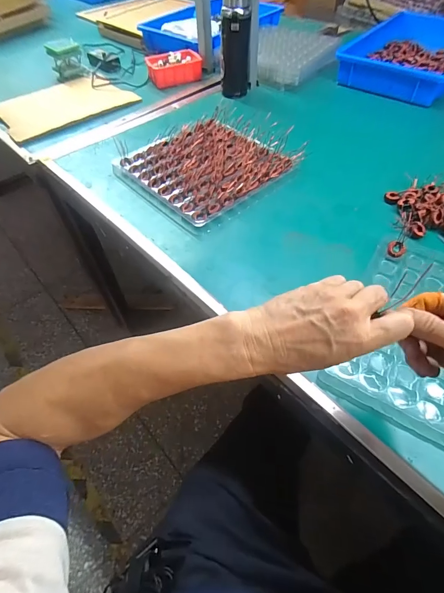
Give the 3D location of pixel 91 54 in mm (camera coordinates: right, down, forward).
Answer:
(-420, -782, 1063)

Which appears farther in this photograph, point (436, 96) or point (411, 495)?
point (436, 96)

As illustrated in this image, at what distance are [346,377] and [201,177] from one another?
1.531 feet

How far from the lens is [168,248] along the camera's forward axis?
562mm

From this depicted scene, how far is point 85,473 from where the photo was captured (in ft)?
3.306

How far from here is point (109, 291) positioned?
1081 mm

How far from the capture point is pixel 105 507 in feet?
3.104

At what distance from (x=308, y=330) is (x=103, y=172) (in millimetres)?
613

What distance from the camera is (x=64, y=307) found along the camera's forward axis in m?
1.371

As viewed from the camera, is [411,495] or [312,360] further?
[411,495]

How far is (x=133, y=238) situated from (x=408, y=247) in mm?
455

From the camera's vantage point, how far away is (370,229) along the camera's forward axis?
56.8 centimetres

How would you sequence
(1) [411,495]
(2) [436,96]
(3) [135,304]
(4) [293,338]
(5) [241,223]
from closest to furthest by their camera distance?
1. (4) [293,338]
2. (1) [411,495]
3. (5) [241,223]
4. (2) [436,96]
5. (3) [135,304]

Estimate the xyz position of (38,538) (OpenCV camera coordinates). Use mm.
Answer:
(-109, 144, 200)

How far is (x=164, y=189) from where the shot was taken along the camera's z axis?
2.112 ft

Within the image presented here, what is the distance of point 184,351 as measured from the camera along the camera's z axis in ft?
0.872

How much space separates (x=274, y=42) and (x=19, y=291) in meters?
1.353

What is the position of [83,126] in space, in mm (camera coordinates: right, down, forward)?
(-361, -442, 858)

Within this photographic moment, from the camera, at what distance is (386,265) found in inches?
20.42

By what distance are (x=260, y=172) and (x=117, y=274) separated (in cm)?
69.3

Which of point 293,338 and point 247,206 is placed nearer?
point 293,338

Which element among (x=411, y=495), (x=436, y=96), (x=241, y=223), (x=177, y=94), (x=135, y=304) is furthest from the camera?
(x=135, y=304)

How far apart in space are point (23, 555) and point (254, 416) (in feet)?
1.527
